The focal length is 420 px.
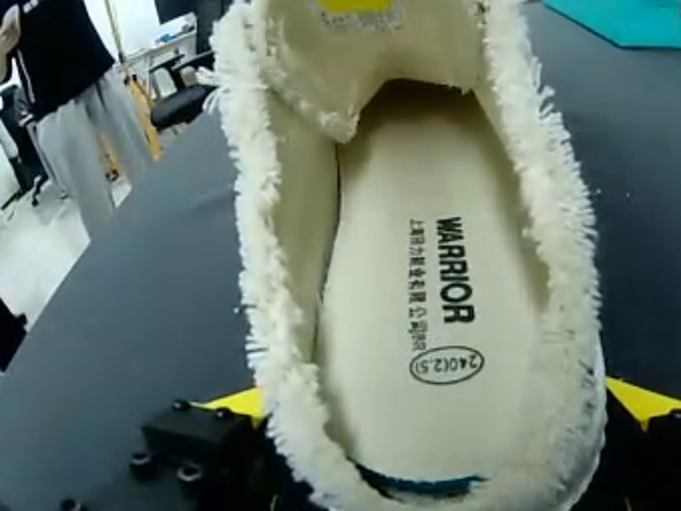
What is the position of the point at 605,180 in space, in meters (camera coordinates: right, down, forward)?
(0.126, -0.036, 0.172)

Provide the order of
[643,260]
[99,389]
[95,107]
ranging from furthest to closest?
1. [95,107]
2. [99,389]
3. [643,260]

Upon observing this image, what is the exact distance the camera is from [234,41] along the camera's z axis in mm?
98

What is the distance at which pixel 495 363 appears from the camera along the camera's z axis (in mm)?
85

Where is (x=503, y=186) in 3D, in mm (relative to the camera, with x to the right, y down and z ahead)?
(49, -21, 121)

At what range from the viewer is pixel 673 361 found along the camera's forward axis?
0.316 ft

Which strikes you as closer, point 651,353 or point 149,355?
point 651,353

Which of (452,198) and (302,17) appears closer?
(302,17)

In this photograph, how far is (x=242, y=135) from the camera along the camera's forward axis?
0.325ft

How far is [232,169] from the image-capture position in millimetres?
281

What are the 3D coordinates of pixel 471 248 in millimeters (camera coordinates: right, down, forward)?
(36, -2, 113)

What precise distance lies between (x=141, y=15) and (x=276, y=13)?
3792mm

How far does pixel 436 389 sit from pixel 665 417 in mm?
48

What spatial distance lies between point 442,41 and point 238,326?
0.127m

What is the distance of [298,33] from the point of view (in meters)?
0.109

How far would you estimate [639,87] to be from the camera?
0.245 meters

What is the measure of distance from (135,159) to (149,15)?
7.039ft

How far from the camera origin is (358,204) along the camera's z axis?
0.451 feet

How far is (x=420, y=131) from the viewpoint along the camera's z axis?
148 millimetres

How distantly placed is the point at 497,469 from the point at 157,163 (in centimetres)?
35.2

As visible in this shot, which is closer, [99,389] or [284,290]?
[284,290]

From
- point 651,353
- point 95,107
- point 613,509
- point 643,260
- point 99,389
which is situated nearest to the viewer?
point 613,509

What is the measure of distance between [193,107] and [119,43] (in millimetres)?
1363
